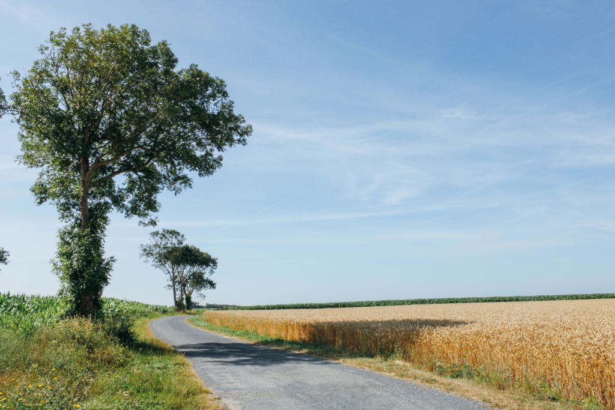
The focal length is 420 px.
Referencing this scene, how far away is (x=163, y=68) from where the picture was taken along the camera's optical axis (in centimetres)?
2547

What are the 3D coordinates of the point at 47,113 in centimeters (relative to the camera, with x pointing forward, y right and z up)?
(2289, -1412, 496)

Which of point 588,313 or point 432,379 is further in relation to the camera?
point 588,313

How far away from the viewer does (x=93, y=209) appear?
27.4 meters

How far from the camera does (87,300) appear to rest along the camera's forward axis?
22.3 metres

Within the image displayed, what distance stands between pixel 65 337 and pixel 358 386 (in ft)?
32.2

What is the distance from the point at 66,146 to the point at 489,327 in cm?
2230

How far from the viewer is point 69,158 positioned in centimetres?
2584

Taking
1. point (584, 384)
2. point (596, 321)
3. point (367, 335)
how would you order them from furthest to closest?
point (596, 321), point (367, 335), point (584, 384)

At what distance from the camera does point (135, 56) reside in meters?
24.4

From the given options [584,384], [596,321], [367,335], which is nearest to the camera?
[584,384]

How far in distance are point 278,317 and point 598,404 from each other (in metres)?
26.4

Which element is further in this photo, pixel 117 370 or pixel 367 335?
pixel 367 335

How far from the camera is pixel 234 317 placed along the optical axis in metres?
38.0

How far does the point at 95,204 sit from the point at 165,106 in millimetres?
9400

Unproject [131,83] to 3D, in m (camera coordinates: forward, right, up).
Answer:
(24.12, -10.10, 6.98)

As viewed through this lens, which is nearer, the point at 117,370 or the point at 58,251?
the point at 117,370

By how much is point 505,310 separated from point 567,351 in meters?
36.5

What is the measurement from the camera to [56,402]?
8.25 meters

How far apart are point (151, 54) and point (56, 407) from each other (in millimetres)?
21740

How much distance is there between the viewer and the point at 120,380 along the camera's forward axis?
35.0 ft

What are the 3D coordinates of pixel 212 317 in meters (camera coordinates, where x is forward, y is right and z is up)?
(46.12, -10.36, -12.30)

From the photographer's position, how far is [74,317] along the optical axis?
67.7 ft
